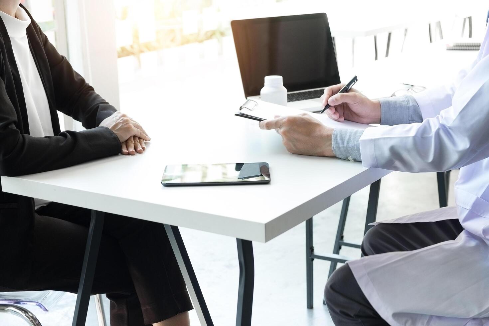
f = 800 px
**Question:** Is the laptop's width under 54 centimetres?
**Answer:** yes

**Question:** Is it the black pen near (343, 91) or the laptop that's farther from the camera?
**Answer:** the laptop

**Question:** What's the black pen near (343, 91)'s width? Measure in centimetres. Don't use digits.
**Answer:** one centimetre

**Question:** How far into the scene is the clipboard, counting from the camera? Measure in centimetres. Don't use digits.
**Answer:** one hundred fifty-eight centimetres

**Question:** how long the black tablet in real life
Measure in centimetres. Don't use digits.
**Answer:** eighteen centimetres

**Question:** Measure the black tablet near (216, 174) to the black pen near (343, 91), straight line. Measure in centimetres. Don't use digits.
**Answer:** forty-four centimetres

